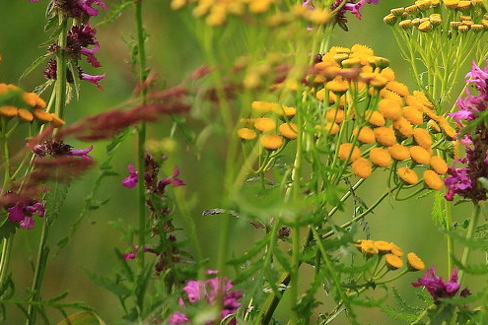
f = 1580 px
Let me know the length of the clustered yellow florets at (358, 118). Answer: 7.4 centimetres
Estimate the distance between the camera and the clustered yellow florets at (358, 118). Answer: 58.2 centimetres
